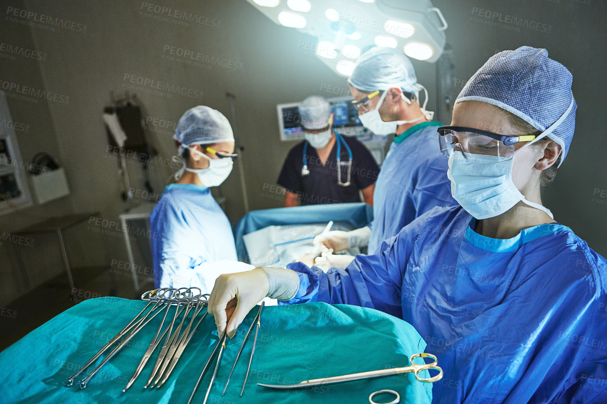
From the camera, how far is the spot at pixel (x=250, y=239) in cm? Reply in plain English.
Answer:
I'd say 139.3 centimeters.
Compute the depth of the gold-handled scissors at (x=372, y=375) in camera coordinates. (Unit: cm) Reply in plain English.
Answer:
Estimated at 45.7 centimeters.
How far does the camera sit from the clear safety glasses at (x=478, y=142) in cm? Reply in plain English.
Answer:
The clear safety glasses at (x=478, y=142) sit about 66.3 centimeters away.
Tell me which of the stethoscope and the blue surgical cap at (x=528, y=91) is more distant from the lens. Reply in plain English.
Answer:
Farther: the stethoscope
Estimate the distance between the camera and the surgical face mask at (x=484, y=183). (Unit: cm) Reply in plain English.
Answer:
Around 68.3 centimeters.
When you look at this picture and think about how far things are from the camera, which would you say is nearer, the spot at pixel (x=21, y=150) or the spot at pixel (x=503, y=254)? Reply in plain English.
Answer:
Should be the spot at pixel (x=503, y=254).
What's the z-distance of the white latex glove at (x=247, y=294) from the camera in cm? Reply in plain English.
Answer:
It's about 63.1 centimeters away.
